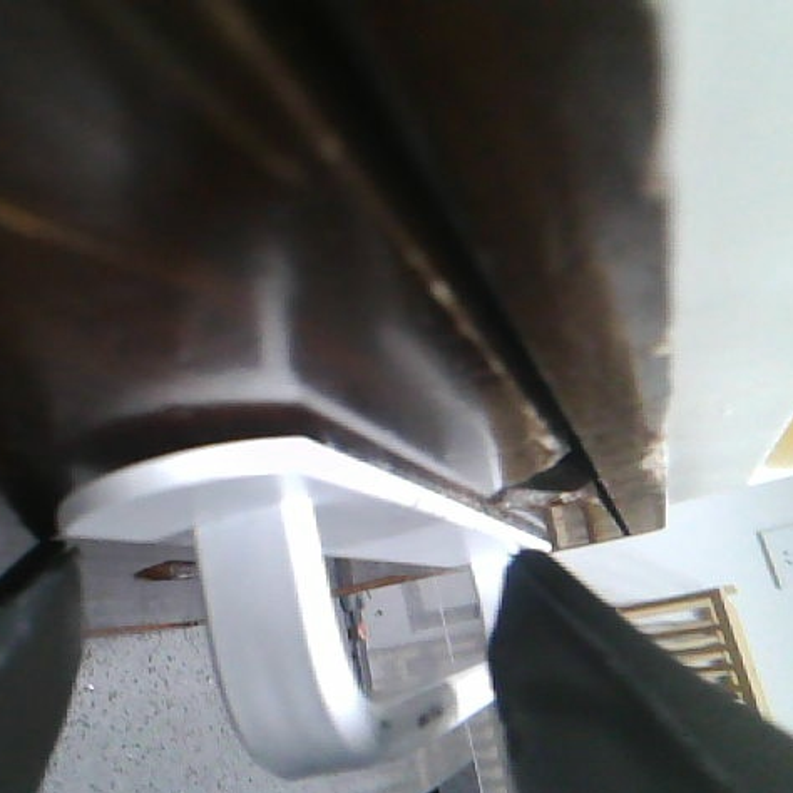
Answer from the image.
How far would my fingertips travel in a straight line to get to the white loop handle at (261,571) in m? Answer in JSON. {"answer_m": 0.021}
